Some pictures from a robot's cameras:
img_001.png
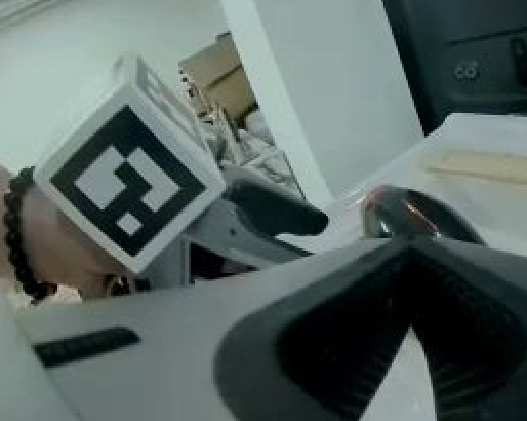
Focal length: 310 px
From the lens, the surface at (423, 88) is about 57.4 centimetres away.
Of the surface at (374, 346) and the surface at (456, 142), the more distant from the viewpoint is the surface at (456, 142).
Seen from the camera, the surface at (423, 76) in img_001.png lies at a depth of 55.3 centimetres.
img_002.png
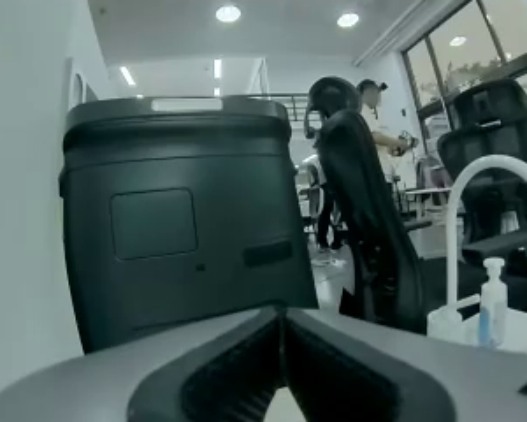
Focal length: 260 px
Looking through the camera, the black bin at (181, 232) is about 50.8 centimetres away.
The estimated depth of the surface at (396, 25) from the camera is 490.0 centimetres.
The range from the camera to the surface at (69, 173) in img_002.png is 47.4 centimetres.
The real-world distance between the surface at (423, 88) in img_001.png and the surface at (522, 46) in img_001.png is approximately 26.0 centimetres.
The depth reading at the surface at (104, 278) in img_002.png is 46.6 centimetres.
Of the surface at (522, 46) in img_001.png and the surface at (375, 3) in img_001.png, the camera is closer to the surface at (522, 46) in img_001.png.
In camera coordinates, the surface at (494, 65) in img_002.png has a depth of 362.5 centimetres.
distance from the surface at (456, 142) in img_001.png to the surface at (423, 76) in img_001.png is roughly 27.5 centimetres
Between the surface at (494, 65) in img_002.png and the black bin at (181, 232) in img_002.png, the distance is 625.8 centimetres.
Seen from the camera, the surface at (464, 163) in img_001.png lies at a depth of 31.9 centimetres.
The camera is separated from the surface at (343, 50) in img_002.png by 615.1 centimetres.
